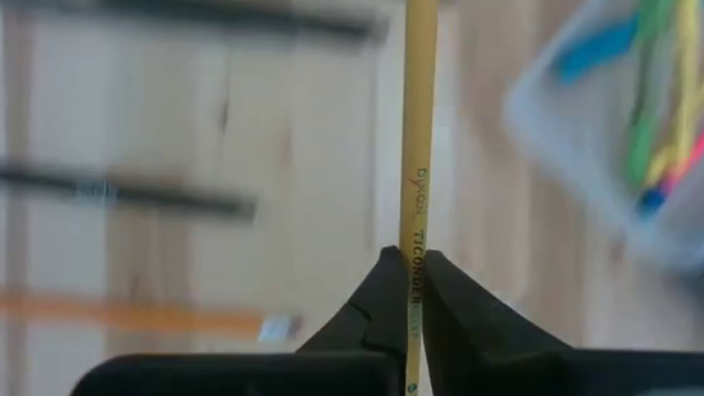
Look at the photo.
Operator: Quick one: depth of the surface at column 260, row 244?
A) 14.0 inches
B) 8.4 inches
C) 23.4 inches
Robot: B) 8.4 inches
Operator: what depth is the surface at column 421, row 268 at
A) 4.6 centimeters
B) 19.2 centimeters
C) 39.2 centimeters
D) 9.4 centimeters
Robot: D) 9.4 centimeters
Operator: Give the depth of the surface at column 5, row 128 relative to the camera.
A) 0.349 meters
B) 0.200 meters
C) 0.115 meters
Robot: B) 0.200 meters
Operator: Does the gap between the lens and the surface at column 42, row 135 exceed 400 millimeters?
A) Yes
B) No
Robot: B) No
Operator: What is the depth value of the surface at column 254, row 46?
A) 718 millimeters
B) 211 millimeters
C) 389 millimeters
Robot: B) 211 millimeters
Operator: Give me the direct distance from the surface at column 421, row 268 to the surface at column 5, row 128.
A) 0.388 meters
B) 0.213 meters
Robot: B) 0.213 meters
